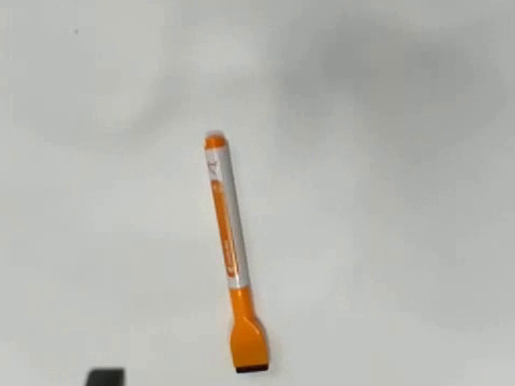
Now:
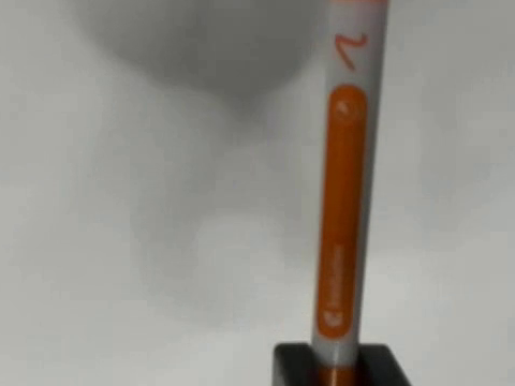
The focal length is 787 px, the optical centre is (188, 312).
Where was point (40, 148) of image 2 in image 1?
out of view
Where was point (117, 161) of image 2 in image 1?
out of view
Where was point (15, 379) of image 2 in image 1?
out of view
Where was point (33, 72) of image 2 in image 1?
out of view
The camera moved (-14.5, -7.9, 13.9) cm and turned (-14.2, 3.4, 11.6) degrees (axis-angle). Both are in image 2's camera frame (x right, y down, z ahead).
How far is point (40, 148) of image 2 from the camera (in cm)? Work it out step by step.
Same point in image 1: out of view, so can't triangulate
Depth by eye ≈ 24.9 cm
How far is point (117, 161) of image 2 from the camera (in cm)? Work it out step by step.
Same point in image 1: out of view, so can't triangulate
Depth by eye ≈ 25.2 cm
